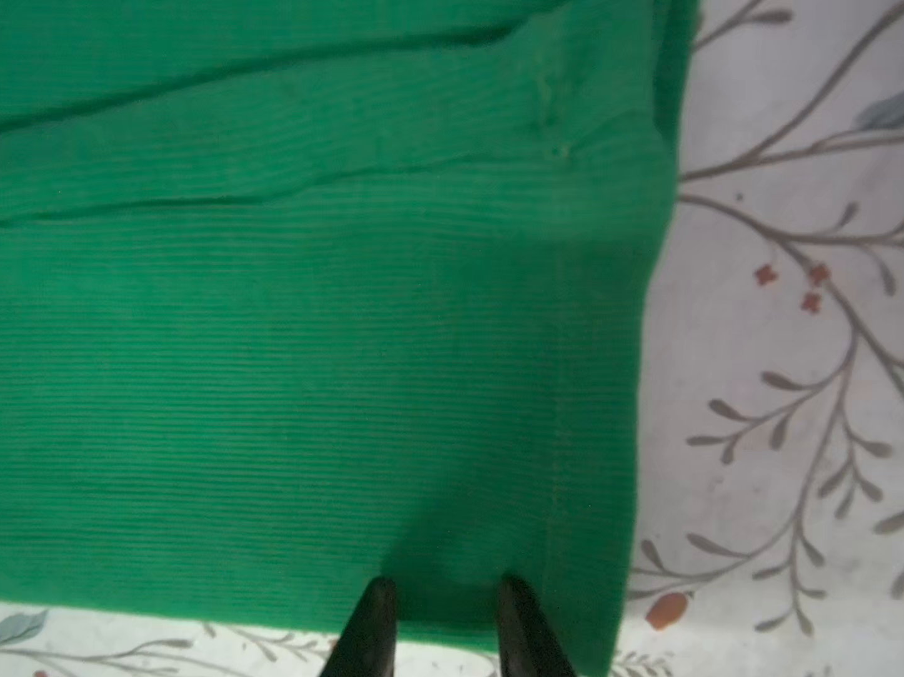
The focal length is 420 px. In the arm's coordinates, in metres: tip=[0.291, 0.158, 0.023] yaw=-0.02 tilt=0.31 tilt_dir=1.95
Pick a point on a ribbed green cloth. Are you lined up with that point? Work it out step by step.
Ribbed green cloth: pixel (254, 251)
Where the gripper would land: (447, 583)
Error right in the image ≈ -0.036 m
Error up in the image ≈ 0.072 m
Image right, in the arm's axes = (cos(yaw), sin(yaw)) = (cos(-0.02), sin(-0.02)) = (1.000, -0.020)
Image up, in the arm's axes = (-sin(yaw), cos(yaw)) = (0.020, 1.000)
Move = error right * image right + error up * image up = -0.036 * (1.000, -0.020) + 0.072 * (0.020, 1.000) = (-0.035, 0.073) m
Target = tip + move = (0.291, 0.158) + (-0.035, 0.073) = (0.256, 0.231) m
Distance to move = sqrt((-0.035)^2 + 0.073^2) = 0.081 m
Lined up (within 0.02 m)? 0.081 >= 0.02, so no
